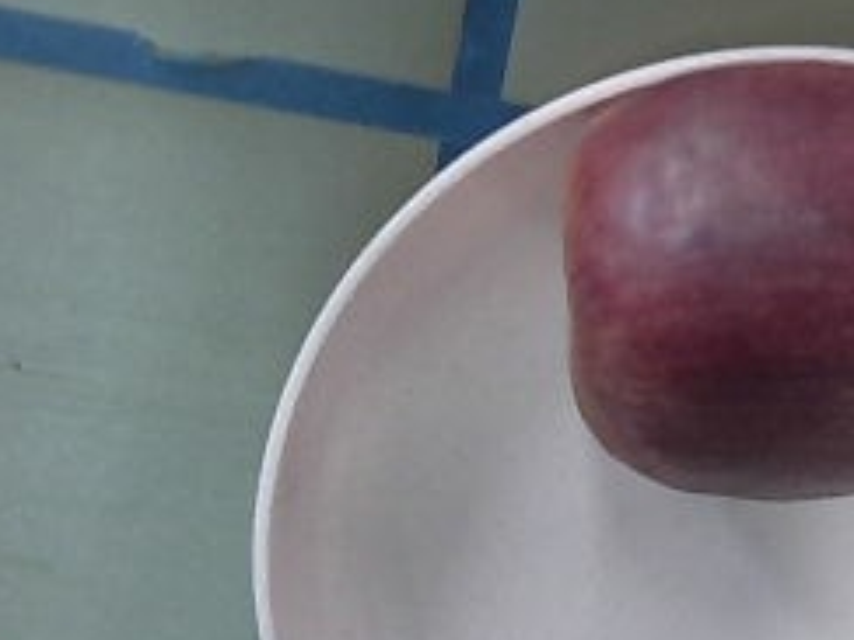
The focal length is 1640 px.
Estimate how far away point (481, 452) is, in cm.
32.2
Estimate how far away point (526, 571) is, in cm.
33.0
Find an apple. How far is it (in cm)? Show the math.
Location: (771, 229)
Opposite edges: (765, 60), (793, 497)
Apparent size = √((793 − 765)² + (497 − 60)²) = 438 px
Real size ≈ 7.3 cm
Distance from the camera = focal length × real size / apparent size = 1640 × 7.3 / 438 = 27.3 cm
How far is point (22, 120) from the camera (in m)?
0.311
